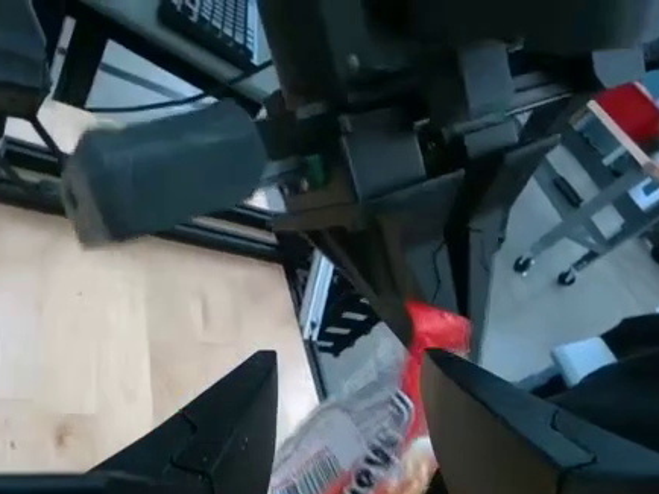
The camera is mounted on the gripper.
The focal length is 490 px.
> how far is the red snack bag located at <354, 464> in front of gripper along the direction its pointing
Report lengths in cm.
roughly 1.5 cm
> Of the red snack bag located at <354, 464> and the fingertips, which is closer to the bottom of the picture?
the red snack bag located at <354, 464>
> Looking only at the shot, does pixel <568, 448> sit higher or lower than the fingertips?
lower
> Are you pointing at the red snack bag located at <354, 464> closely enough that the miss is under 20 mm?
no
